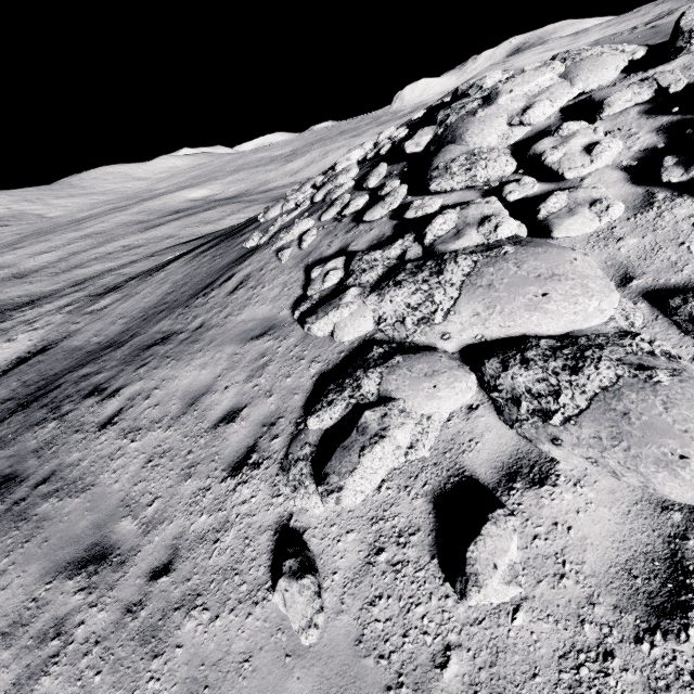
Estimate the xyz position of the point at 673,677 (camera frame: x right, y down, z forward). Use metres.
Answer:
(1.87, 1.88, 1.98)

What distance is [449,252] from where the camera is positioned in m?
4.91

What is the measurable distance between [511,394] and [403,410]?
3.49 ft

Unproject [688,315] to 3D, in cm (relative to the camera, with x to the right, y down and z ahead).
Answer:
(308, -29, 313)

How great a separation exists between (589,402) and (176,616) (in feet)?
14.4

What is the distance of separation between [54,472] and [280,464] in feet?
16.9

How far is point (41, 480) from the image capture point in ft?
20.8

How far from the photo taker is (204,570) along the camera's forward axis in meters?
3.73

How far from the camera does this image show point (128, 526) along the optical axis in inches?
183

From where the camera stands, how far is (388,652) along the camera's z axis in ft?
8.60

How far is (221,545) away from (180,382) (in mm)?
3796

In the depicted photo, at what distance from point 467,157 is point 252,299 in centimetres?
538

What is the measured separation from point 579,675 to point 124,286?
2355 centimetres

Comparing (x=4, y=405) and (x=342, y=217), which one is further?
(x=4, y=405)

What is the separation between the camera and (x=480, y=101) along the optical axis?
746 centimetres

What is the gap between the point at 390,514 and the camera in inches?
128

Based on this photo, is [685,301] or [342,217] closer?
[685,301]

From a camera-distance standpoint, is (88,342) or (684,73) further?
(88,342)

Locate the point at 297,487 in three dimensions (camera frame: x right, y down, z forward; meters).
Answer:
(-0.54, 1.54, 3.81)

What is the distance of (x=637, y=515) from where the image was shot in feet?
8.16

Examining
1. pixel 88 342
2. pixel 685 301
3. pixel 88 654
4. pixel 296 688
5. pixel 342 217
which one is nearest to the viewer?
pixel 296 688

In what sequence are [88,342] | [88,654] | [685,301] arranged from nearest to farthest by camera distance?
[685,301] → [88,654] → [88,342]

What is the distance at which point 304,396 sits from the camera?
15.8 feet
